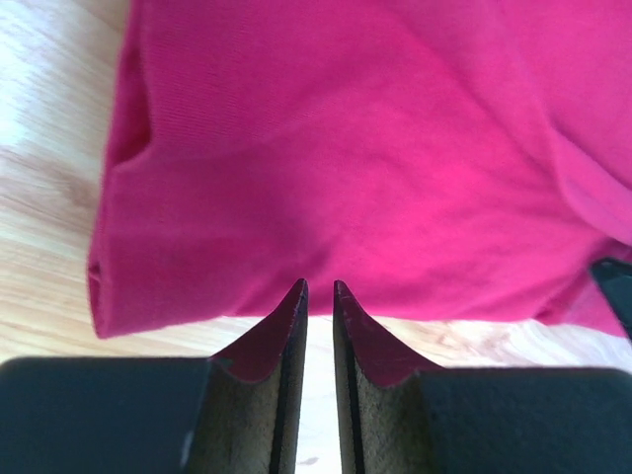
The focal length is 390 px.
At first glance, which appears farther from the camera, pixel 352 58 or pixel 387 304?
pixel 387 304

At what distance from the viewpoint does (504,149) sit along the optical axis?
16.7 cm

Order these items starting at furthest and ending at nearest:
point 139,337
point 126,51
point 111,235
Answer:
point 139,337, point 111,235, point 126,51

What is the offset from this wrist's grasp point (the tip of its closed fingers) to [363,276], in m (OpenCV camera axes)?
(0.020, -0.003, 0.028)

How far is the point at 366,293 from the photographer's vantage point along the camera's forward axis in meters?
0.184

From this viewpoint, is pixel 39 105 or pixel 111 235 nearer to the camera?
pixel 39 105

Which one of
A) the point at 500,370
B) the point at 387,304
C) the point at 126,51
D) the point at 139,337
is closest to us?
the point at 500,370

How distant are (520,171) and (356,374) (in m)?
0.153

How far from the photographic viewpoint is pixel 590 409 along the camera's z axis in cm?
3.1

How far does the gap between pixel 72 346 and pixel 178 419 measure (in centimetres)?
13.2

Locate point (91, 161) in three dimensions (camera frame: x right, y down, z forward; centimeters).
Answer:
(-6.2, -2.1, 10.2)

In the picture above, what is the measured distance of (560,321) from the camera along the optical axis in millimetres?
291

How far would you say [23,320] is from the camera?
0.398ft

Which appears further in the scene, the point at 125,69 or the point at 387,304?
the point at 387,304

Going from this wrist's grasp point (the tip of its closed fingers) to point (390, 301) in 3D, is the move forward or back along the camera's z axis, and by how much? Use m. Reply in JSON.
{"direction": "forward", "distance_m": 0.043}

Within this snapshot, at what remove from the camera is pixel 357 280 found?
17.7cm

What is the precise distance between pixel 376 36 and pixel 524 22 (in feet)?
0.195

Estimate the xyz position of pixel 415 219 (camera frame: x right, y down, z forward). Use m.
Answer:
(0.041, -0.009, 0.170)

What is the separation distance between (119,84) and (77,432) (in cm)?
8.8

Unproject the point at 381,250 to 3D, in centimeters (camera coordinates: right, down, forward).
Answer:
(2.6, 0.5, 17.3)

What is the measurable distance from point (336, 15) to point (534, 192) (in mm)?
143

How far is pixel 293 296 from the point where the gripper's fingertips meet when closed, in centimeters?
2.4

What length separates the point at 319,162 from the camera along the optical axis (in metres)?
0.134

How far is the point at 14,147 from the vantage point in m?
0.092

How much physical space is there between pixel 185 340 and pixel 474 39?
0.152 meters

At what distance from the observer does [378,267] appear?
178 mm

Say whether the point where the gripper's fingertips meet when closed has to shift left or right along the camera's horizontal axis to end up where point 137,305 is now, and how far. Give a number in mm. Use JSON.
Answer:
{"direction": "left", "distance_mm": 59}
